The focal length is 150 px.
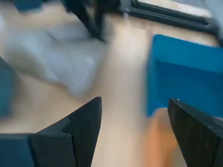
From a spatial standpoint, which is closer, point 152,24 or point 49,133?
point 49,133

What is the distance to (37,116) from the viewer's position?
0.254 m

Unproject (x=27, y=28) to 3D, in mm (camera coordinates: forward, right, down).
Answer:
(382, -207, -136)

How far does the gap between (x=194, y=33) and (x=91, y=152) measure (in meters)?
0.520

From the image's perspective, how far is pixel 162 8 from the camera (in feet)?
1.666

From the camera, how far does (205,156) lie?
0.065 m

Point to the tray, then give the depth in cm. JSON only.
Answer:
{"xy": [204, 80], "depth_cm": 35.1}

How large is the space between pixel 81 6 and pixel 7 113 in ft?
0.652

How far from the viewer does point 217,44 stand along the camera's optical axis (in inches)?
17.67

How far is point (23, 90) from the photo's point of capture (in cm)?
27.9

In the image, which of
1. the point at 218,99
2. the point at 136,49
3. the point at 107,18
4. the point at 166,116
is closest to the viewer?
the point at 166,116

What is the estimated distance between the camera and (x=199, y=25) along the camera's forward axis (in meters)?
0.472

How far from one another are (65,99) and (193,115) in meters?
0.240

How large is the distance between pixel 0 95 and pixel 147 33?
1.250ft

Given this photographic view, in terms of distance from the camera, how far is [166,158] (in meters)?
0.236

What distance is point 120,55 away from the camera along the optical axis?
0.369 m

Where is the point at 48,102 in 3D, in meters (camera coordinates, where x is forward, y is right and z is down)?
(0.272, -0.111, 0.033)

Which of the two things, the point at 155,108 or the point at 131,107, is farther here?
the point at 131,107
